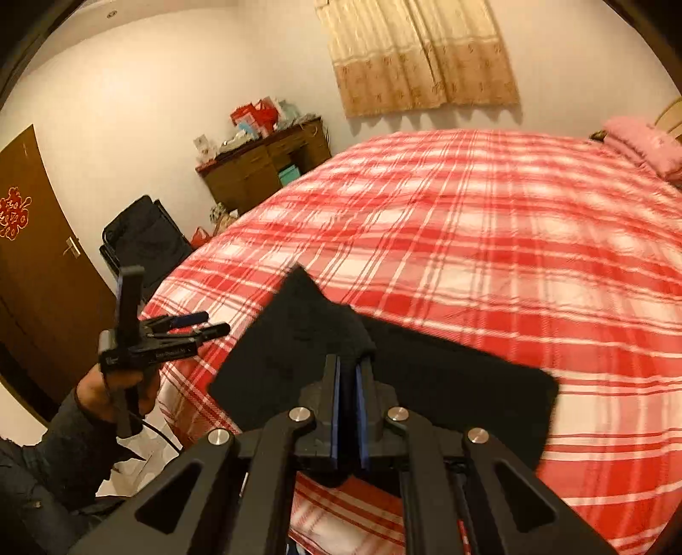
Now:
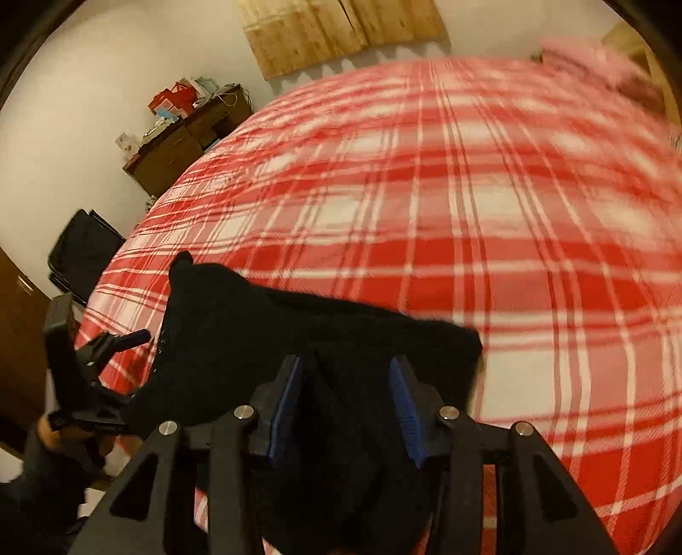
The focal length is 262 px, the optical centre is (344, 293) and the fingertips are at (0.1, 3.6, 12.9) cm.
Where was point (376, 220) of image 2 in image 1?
[487, 293]
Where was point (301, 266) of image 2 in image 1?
[431, 318]
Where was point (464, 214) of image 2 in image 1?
[548, 299]
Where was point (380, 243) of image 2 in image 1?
[492, 312]
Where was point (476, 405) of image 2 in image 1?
[553, 425]
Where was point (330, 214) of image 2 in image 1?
[451, 280]
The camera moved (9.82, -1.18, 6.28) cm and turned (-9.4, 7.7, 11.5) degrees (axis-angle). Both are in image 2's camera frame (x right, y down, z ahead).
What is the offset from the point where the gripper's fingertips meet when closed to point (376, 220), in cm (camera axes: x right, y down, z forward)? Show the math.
In image 1: (487, 293)
Lens distortion: too large to triangulate
Depth ≈ 23.8 cm
Right of the camera ≈ 3.0 cm
Down from the camera ≈ -6.8 cm
Offset = (right, down, depth) − fingertips = (3.0, -6.8, 23.8) − (0.1, 3.6, 12.9) = (2.9, -10.4, 10.9) cm
Between the fingers? no
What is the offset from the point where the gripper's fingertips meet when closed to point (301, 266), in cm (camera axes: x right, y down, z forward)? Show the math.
In image 1: (431, 318)
Lens distortion: small
With the camera's turn undone = (431, 318) rotated by (9.4, -7.7, -11.5) degrees = (393, 261)
Parallax in x = 393 − 301 = 92 px
Pixels from centre = 393 − 344 = 49 px
Depth = (focal length × move right − pixels from centre × move ahead) ÷ parallax = (262 × 9.82 − 49 × 6.28) ÷ 92 = (2572.84 − 307.72) ÷ 92 = 2265.12 ÷ 92 = 24.6 cm
Right of the camera = (x − centre x) × depth ÷ focal length = (301 − 344) × 24.6 ÷ 262 = -4.0 cm
Down from the camera = (y − centre y) × depth ÷ focal length = (266 − 293) × 24.6 ÷ 262 = -2.5 cm
Offset = (right, down, depth) − fingertips = (-4.0, -2.5, 24.6) − (0.1, 3.6, 12.9) = (-4.1, -6.1, 11.7) cm
Between the fingers? no
